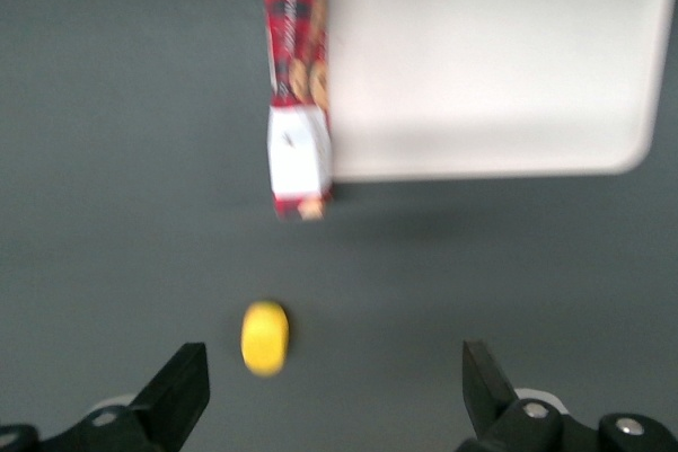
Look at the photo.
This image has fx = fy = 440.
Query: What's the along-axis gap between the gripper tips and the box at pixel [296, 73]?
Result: 0.250 m
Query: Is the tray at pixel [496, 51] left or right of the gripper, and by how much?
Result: 0.142 m right
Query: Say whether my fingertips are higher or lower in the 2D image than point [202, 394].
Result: Higher
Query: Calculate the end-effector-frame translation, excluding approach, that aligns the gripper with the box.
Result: 0.047 m left, 0.128 m up
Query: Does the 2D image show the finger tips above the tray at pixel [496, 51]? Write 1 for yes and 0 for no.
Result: 0
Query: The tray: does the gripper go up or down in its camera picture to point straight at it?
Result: Up
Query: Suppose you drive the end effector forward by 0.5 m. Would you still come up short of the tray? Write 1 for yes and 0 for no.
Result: 0
